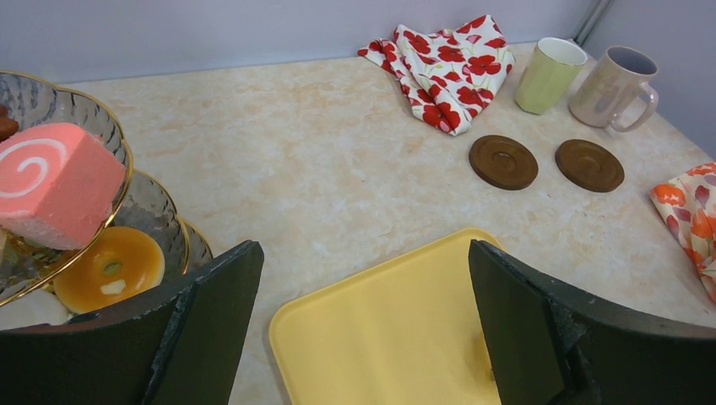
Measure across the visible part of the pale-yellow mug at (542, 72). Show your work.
Real size ≈ 7.8 cm
Edges: (529, 63), (566, 88)
Size in the image = √((566 − 529)² + (88 − 63)²) = 45 px
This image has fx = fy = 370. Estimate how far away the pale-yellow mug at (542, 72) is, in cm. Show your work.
Depth = focal length × real size / size in the image = 370 × 7.8 / 45 = 64.1 cm
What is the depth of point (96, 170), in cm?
19.1
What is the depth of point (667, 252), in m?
0.517
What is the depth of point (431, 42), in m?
0.741
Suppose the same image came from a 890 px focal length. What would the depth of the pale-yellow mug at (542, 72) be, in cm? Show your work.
Depth = focal length × real size / size in the image = 890 × 7.8 / 45 = 154.3 cm
